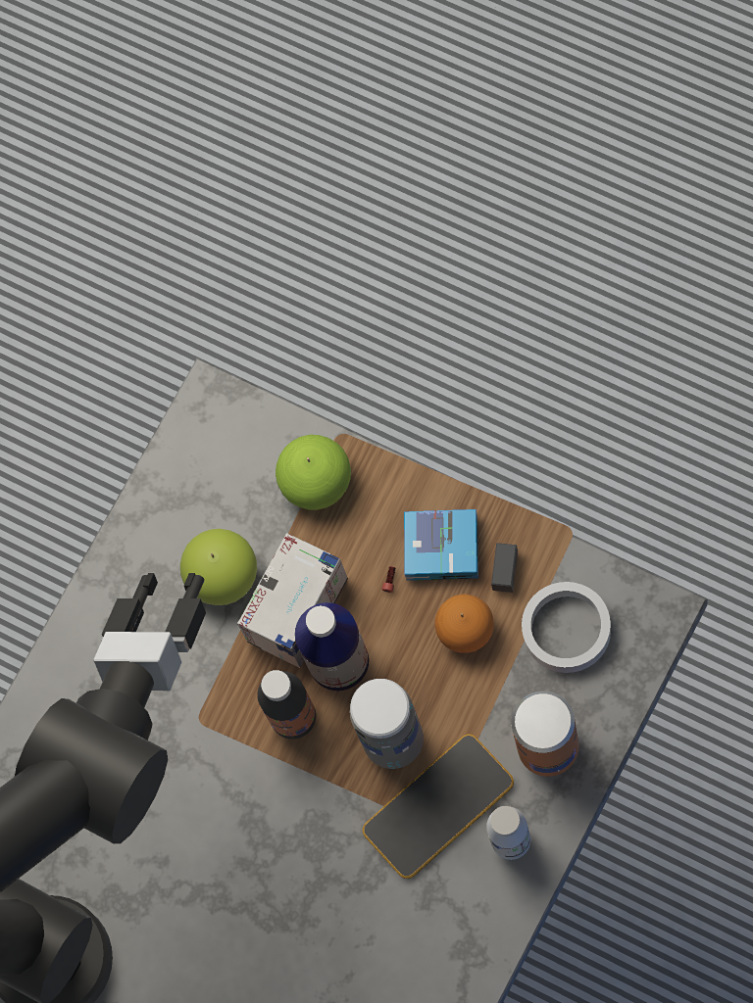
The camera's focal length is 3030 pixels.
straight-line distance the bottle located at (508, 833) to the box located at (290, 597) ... 0.4 m
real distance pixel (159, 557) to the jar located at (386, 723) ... 0.4 m
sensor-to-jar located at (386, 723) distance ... 3.1 m
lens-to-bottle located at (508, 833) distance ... 3.1 m
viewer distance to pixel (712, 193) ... 4.4 m
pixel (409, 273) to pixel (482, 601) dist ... 1.2 m
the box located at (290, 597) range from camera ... 3.2 m
